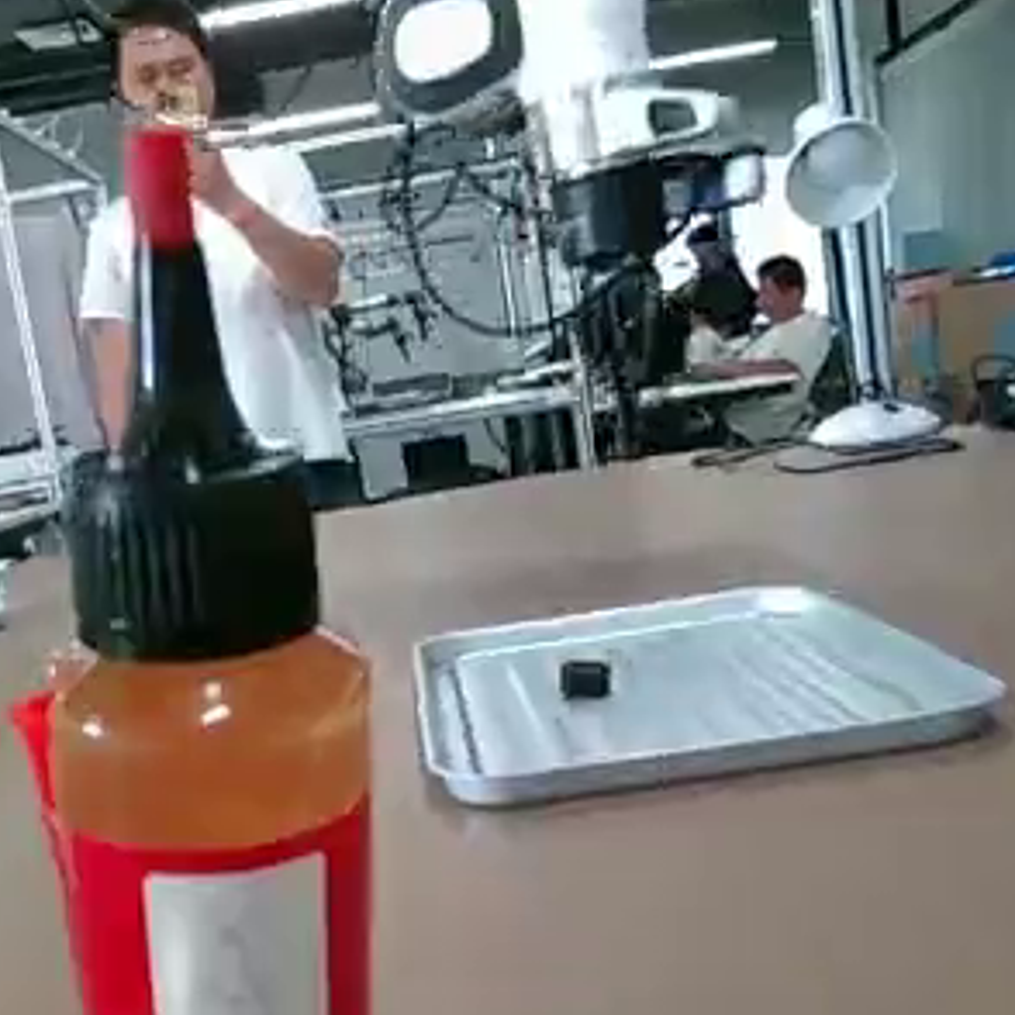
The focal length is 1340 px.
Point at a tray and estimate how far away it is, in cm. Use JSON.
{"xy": [771, 674], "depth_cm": 55.4}
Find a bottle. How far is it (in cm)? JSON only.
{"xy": [212, 733], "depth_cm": 11.2}
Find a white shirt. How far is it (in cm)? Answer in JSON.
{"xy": [281, 374], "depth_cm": 237.0}
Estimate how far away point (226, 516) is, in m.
0.111
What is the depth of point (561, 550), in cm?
102.8
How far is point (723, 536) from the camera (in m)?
0.958
